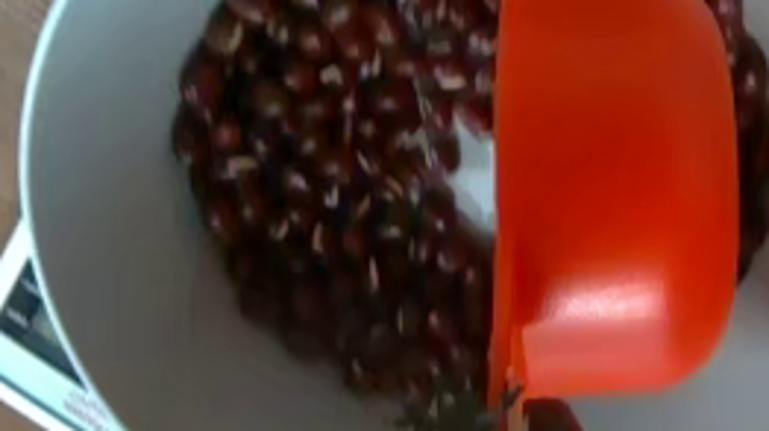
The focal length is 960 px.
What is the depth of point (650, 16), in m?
0.113
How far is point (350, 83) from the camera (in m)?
0.154
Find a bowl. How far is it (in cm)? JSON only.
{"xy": [245, 417], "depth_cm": 14.9}
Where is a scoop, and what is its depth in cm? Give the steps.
Position in the image: (617, 124)
Edges: (496, 184), (737, 187)
Size in the image = √((737 - 496)² + (187 - 184)²) = 241 px
True size ≈ 2.7 cm
Depth = focal length × true size / size in the image = 960 × 2.7 / 241 = 10.8 cm
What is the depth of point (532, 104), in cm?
10.6
